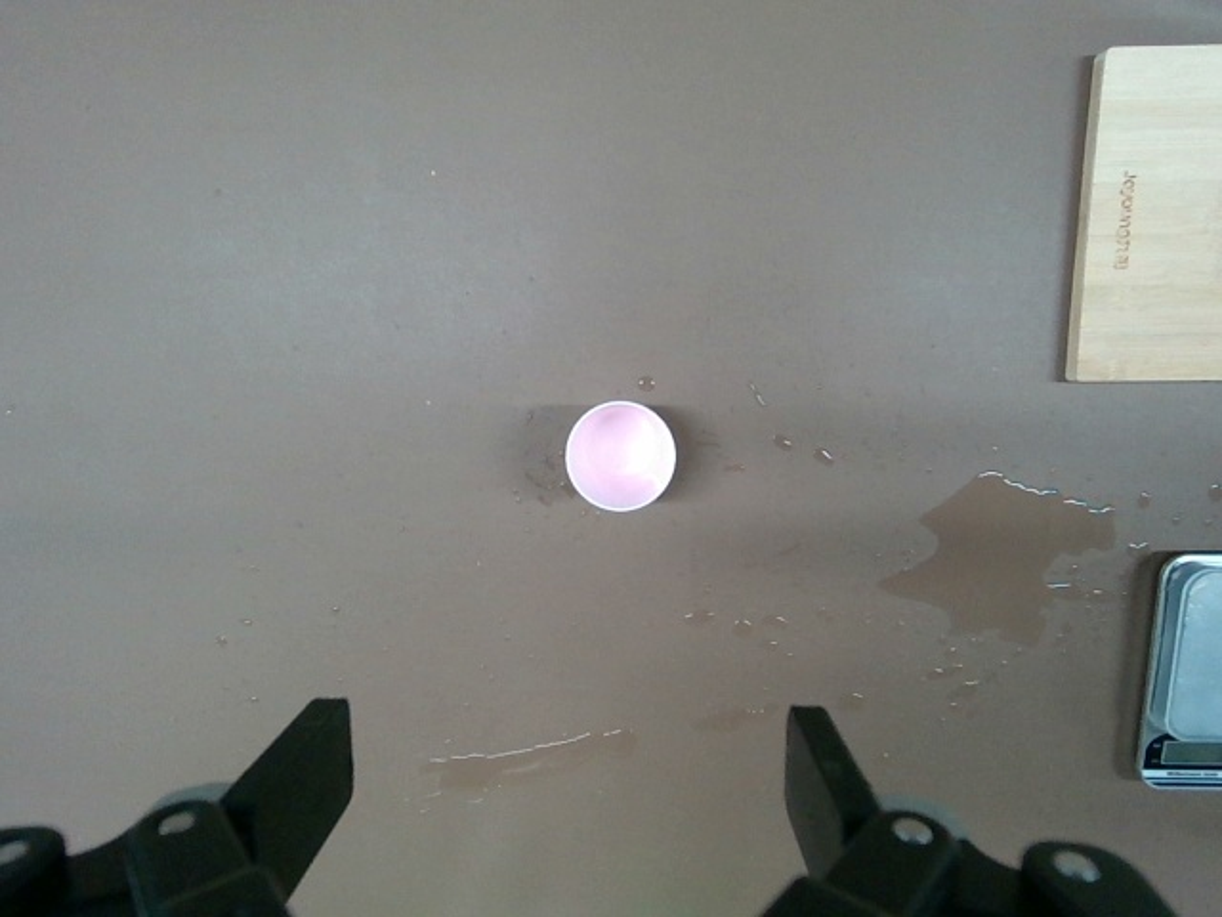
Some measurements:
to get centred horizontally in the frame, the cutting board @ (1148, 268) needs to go left.
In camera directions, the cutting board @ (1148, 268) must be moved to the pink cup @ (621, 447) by 401 millimetres to the left, 137 millimetres down and 11 millimetres forward.
